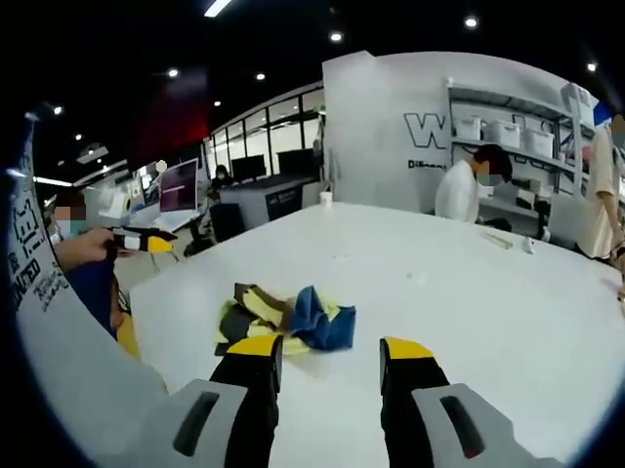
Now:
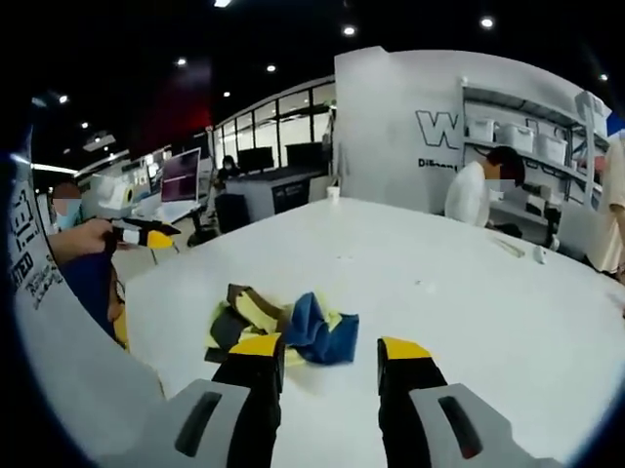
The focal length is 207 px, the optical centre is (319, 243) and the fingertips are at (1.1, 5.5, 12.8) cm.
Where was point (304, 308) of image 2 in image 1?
[305, 300]
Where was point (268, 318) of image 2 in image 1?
[273, 311]
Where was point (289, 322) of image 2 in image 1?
[293, 311]
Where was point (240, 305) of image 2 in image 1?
[247, 301]
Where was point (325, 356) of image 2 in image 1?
[326, 343]
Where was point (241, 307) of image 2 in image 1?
[248, 303]
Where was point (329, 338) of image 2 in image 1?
[329, 328]
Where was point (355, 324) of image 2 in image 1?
[352, 315]
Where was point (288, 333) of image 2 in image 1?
[293, 320]
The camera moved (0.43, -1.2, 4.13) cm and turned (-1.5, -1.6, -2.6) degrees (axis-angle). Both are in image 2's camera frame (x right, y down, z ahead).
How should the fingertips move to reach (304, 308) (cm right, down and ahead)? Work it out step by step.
Same point in image 1: (305, 300)
Lens distortion: too large to triangulate
Estimated depth ≈ 27.8 cm
Right of the camera ≈ -2.2 cm
Down from the camera ≈ 9.1 cm
From the fingertips = (right, down, depth) - fingertips = (-2.2, 9.1, 27.8) - (1.1, 5.5, 12.8) = (-3.3, 3.6, 15.0) cm
If I closed now, would that point be between the fingertips? no
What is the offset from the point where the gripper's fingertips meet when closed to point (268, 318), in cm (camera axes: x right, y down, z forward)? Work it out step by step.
Same point in image 1: (273, 311)
Lens distortion: too large to triangulate
Estimated depth ≈ 29.8 cm
Right of the camera ≈ -8.0 cm
Down from the camera ≈ 11.6 cm
From the fingertips = (right, down, depth) - fingertips = (-8.0, 11.6, 29.8) - (1.1, 5.5, 12.8) = (-9.1, 6.1, 17.0) cm
If I closed now, would that point be between the fingertips? no
